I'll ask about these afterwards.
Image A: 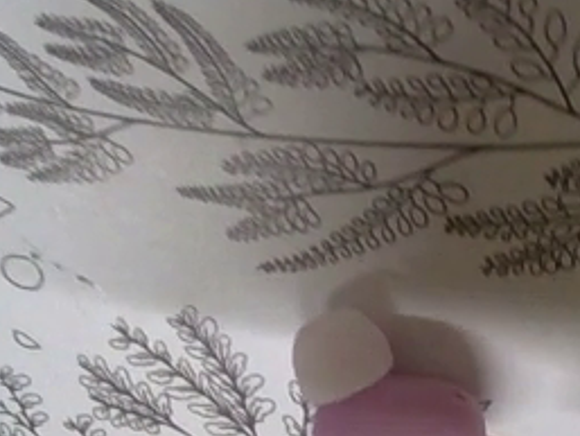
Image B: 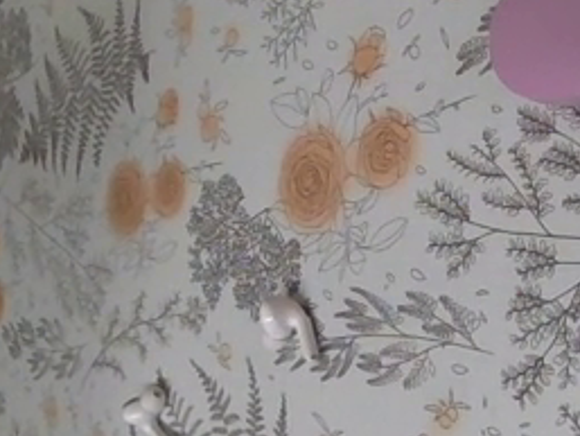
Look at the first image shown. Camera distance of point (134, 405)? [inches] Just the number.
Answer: 5.2
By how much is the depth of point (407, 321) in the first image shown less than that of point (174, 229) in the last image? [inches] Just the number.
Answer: 12.7
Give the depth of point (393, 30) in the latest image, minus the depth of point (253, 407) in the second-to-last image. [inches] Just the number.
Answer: 7.9
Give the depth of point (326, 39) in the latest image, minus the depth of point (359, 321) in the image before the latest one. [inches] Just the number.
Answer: 9.6
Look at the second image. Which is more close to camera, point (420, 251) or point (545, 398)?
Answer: point (545, 398)
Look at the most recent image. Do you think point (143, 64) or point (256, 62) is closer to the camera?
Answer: point (256, 62)
